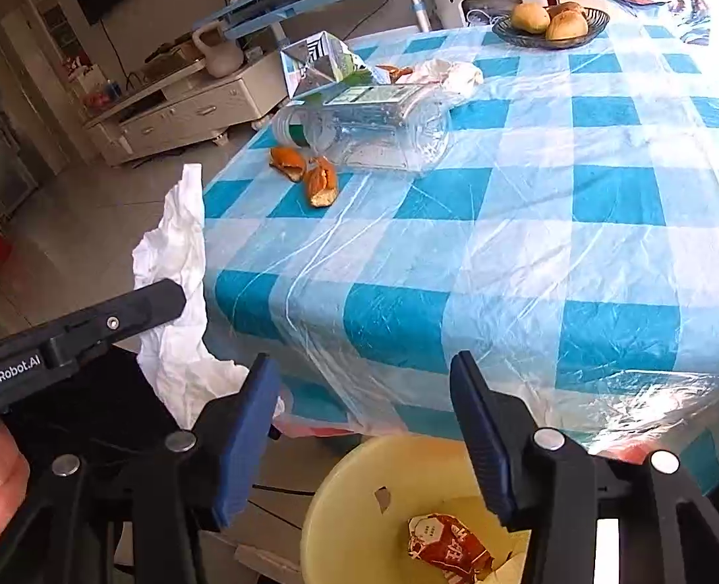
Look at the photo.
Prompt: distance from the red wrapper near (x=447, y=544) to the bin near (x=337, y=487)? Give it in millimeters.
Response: Approximately 211 millimeters.

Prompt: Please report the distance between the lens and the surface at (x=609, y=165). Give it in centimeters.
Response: Around 21.1 centimeters.

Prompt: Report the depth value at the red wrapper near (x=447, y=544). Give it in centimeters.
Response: Looks like 42.4 centimeters.

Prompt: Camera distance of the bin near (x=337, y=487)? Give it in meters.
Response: The depth is 0.331 meters.

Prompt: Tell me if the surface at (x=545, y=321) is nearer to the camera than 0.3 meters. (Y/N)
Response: Y

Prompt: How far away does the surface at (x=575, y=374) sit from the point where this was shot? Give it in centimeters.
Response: The surface at (x=575, y=374) sits about 16.2 centimeters away.

